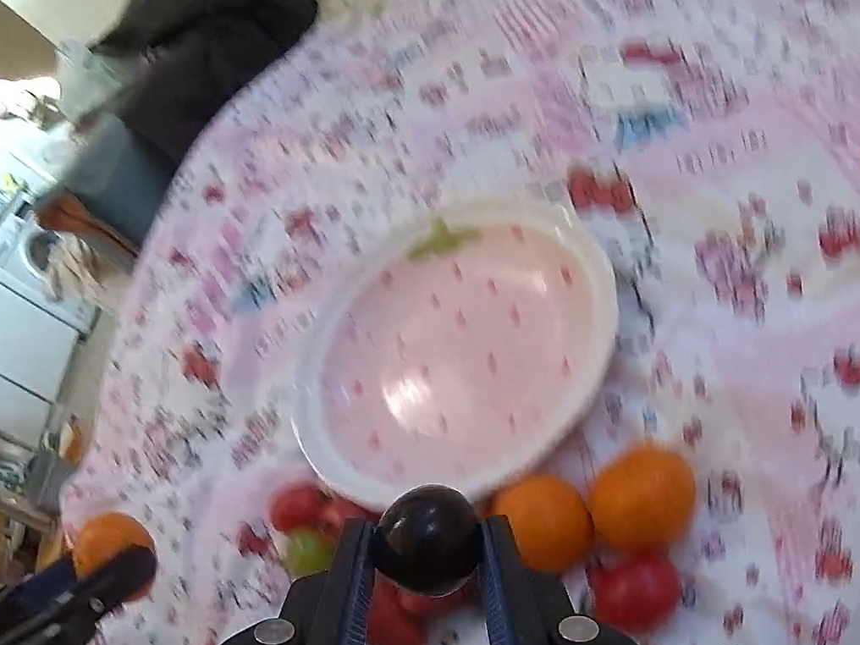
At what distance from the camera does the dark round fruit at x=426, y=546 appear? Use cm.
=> 11 cm
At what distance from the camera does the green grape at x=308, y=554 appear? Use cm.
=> 25 cm
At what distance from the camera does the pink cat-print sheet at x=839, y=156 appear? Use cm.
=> 19 cm
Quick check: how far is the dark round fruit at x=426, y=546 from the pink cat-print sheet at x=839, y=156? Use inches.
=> 11 in
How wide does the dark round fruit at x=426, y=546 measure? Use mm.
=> 25 mm
